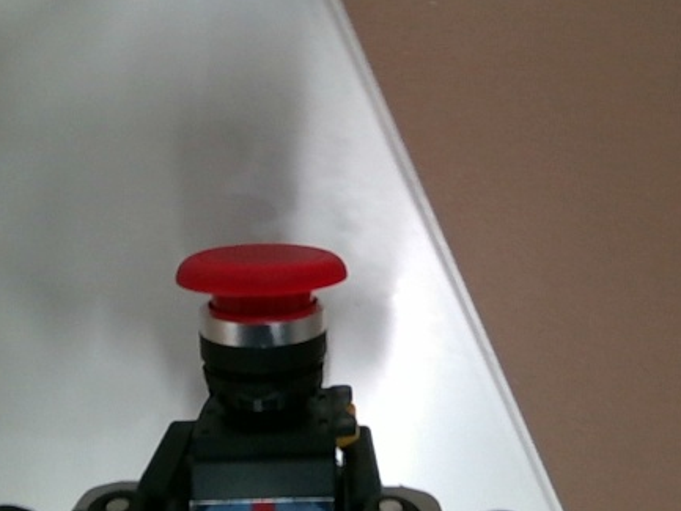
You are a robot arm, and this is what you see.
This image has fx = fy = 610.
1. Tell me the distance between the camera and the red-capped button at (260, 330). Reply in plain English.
Estimated at 13.8 centimeters.
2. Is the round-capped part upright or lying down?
Upright in the view
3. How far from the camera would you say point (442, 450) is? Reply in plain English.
I'd estimate 22.2 centimeters.
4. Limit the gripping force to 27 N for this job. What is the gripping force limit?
27 N
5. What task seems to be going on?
A gripper seems to be holding or handling a red mushroom-style push button near a pale surface.
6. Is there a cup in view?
No, there isn't.
